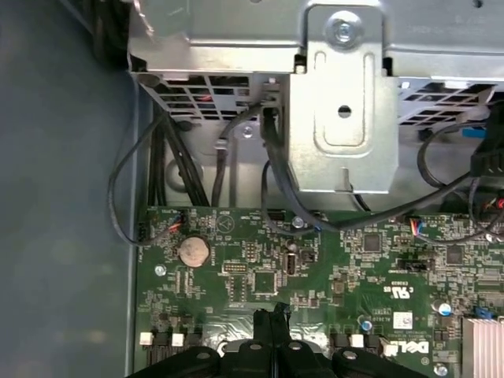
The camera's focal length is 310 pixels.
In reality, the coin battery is 22 millimeters wide.
